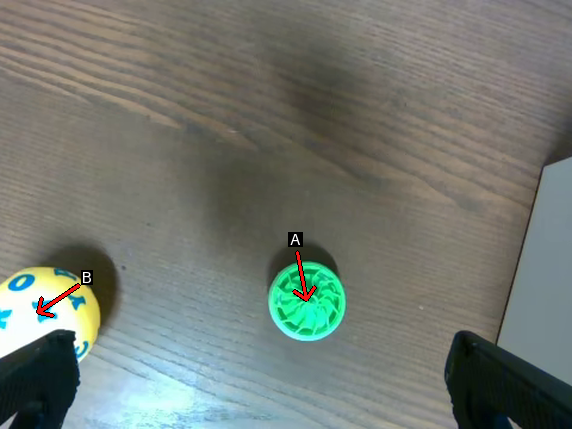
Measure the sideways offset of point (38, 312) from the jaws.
left by 4.7 inches
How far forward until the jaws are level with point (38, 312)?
3.8 inches
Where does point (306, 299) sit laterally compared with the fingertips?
right by 1.3 inches
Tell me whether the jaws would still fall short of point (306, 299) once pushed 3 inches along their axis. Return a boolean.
true
